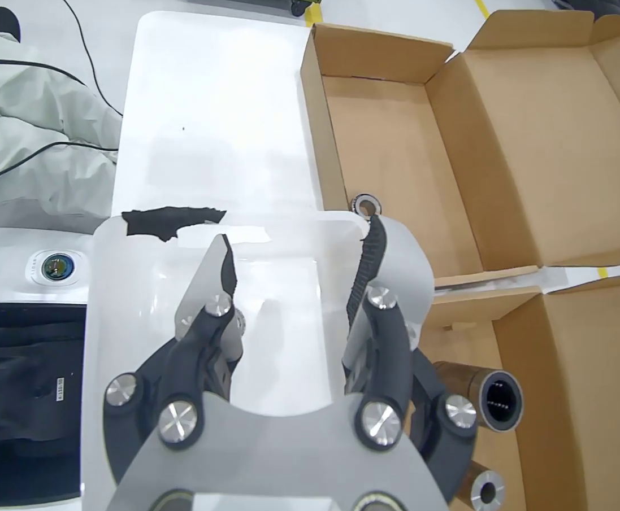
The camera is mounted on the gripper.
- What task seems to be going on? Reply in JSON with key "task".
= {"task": "sorting metal parts between a bin and cardboard boxes"}
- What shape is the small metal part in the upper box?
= It is ring-shaped, with a round hole in the middle.
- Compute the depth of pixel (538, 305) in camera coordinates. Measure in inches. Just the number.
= 11
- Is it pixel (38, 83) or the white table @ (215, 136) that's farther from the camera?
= pixel (38, 83)
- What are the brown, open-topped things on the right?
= cardboard boxes
